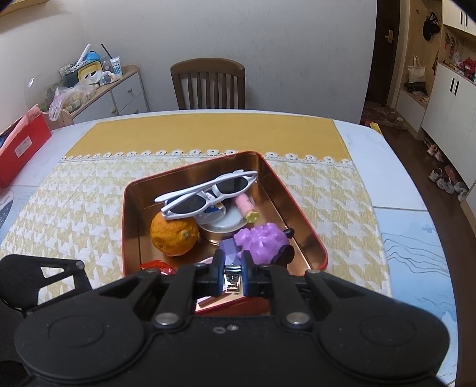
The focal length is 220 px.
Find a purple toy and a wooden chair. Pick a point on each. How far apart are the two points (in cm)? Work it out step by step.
Purple toy: at (262, 241), depth ≈ 20.4 cm
Wooden chair: at (208, 83), depth ≈ 102.8 cm
Offset across the image ≈ 67.7 cm
Depth offset = 102.8 − 20.4 = 82.4 cm
Distance = √(offset across the image² + depth offset²) = √(67.7² + 82.4²) = 106.6 cm
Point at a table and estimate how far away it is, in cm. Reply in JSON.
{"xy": [396, 167], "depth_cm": 35.0}
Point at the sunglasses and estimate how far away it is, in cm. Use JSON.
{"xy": [208, 193], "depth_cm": 24.1}
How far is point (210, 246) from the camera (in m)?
0.26
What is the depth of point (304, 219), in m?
0.21
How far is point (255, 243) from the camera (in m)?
0.21
